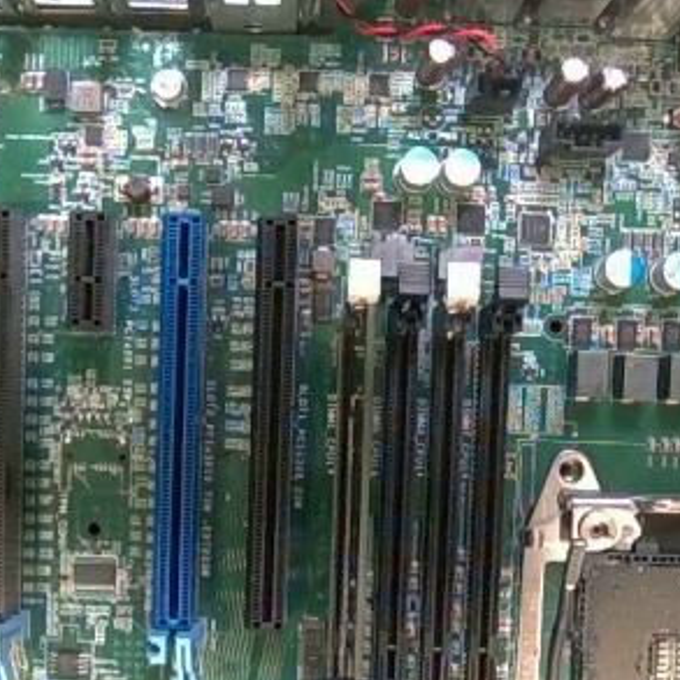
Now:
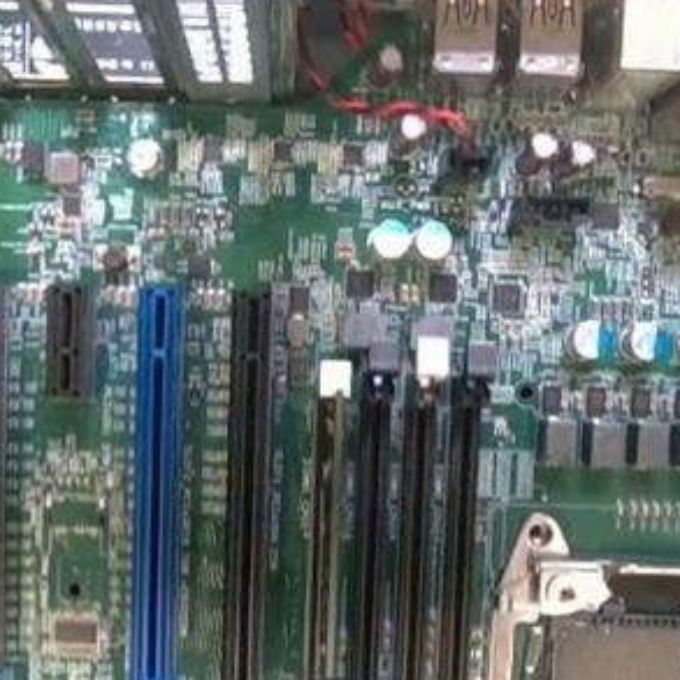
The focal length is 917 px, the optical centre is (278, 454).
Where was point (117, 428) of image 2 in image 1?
[138, 362]
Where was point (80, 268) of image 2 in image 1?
[101, 199]
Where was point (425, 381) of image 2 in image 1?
[455, 309]
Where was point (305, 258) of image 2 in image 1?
[330, 190]
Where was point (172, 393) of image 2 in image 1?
[197, 323]
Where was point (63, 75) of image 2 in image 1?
[87, 1]
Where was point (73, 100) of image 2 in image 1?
[95, 30]
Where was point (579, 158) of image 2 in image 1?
[610, 84]
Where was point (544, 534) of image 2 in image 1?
[574, 471]
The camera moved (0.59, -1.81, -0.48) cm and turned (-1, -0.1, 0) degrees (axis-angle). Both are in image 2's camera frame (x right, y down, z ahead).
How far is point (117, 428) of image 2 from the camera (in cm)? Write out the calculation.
Match in image 1: (138, 362)
Lens distortion: small
Without the rotation = (138, 362) rotated by (1, 0.1, 0) degrees = (139, 346)
Shift in y = 346 - 428 = -82 px
Pixels from centre = 346 - 454 = -108 px
Depth = (focal length * move down - pixels from centre * move ahead) / shift = (917 * (-1.81) - (-108) * (-0.48)) / (-82) = (-1659.77 - 51.84) / (-82) = -1711.61 / (-82) = 20.9 cm
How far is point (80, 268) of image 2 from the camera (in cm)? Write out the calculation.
Match in image 1: (101, 199)
Lens distortion: small
Without the rotation = (101, 199) rotated by (1, 0.1, 0) degrees = (102, 182)
Shift in y = 182 - 268 = -86 px
Pixels from centre = 182 - 454 = -272 px
Depth = (focal length * move down - pixels from centre * move ahead) / shift = (917 * (-1.81) - (-272) * (-0.48)) / (-86) = (-1659.77 - 130.56) / (-86) = -1790.33 / (-86) = 20.8 cm
